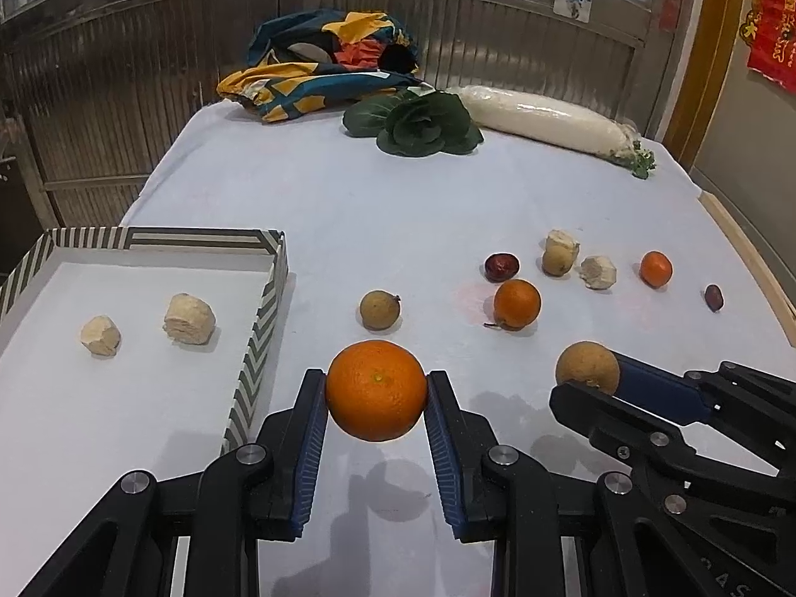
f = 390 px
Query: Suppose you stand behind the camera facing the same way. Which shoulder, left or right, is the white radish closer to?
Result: right
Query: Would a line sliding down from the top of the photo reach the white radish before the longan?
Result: yes
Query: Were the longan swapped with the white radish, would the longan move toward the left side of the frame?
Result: no
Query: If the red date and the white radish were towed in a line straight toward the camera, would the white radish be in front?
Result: no
